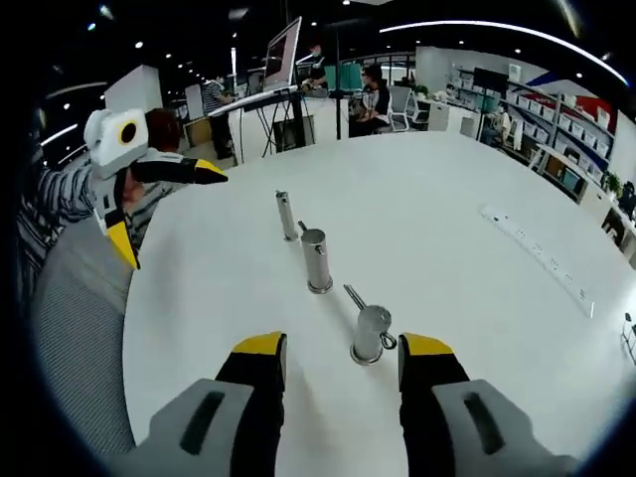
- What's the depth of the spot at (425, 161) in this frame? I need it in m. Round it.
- About 0.46 meters.
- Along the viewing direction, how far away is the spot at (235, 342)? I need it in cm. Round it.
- The depth is 17 centimeters.
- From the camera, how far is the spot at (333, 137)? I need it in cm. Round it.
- Roughly 196 centimeters.
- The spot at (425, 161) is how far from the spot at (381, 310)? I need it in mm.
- The distance is about 465 millimeters.
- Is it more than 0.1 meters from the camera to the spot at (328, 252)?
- yes
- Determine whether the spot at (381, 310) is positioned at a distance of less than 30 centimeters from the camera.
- yes
